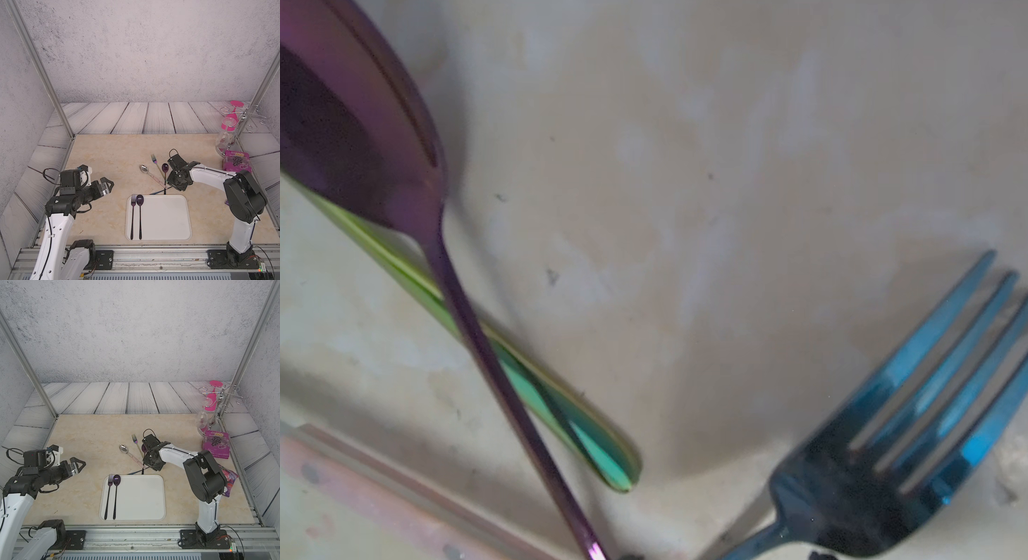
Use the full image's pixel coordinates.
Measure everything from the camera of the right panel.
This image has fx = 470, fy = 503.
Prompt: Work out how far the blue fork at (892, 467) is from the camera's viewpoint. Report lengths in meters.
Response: About 0.080m from the camera.

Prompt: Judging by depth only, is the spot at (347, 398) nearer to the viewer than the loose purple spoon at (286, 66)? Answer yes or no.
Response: No

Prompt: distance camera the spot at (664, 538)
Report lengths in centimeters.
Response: Roughly 11.2cm from the viewpoint.

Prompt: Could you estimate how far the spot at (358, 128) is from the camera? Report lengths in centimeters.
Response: Close to 9.5cm.

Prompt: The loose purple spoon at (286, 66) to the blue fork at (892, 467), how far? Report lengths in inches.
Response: Roughly 4.8in in a straight line.

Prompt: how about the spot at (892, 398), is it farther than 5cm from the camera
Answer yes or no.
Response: Yes

